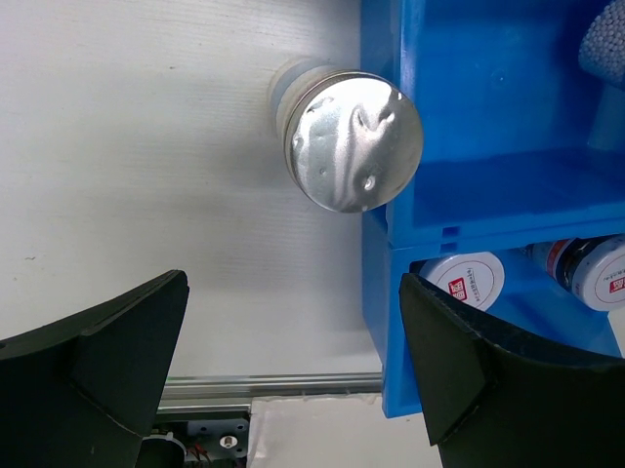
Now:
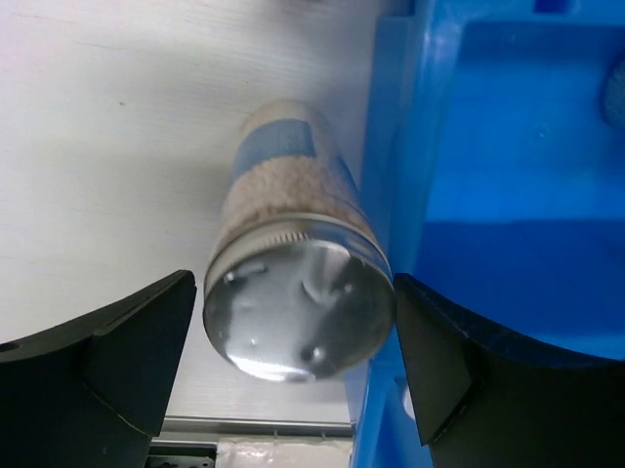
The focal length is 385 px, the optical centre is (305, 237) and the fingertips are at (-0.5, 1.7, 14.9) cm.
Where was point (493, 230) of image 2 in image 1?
[475, 164]
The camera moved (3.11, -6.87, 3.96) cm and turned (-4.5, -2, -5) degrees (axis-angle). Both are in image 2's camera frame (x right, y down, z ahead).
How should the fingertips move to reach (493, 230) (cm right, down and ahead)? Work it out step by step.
Match in image 1: (475, 164)
Lens distortion: small
Corrected for the turn = (475, 164) rotated by (4.5, 2, 5) degrees = (502, 147)
Parallax in y = 147 − 230 = -83 px
Pixels from centre = 147 − 237 = -90 px
Depth = (focal length × move down − pixels from centre × move ahead) / parallax = (385 × (-6.87) − (-90) × 3.96) / (-83) = (-2644.95 − (-356.4)) / (-83) = -2288.55 / (-83) = 27.6 cm
Right of the camera ≈ 13.6 cm
Down from the camera ≈ -0.5 cm
Offset = (right, down, depth) − fingertips = (13.6, -0.5, 27.6) − (-0.5, 1.7, 14.9) = (14.1, -2.2, 12.7) cm
Between the fingers? no
